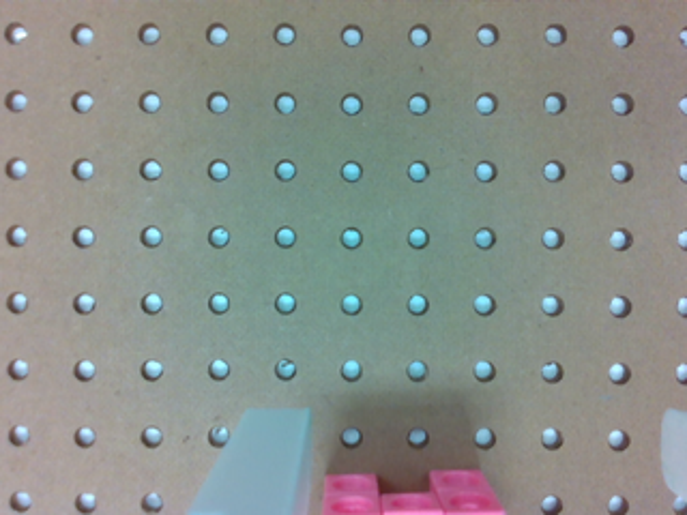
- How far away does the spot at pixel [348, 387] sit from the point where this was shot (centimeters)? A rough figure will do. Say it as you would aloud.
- twenty-five centimetres
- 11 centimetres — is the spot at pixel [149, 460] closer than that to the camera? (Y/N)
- N
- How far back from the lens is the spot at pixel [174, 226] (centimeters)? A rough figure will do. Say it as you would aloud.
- twenty-five centimetres
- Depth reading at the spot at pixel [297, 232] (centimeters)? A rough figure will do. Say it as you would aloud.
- twenty-five centimetres
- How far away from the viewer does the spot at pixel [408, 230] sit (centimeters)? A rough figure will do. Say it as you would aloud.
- twenty-five centimetres
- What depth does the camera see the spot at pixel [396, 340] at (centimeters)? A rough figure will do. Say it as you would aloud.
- twenty-five centimetres
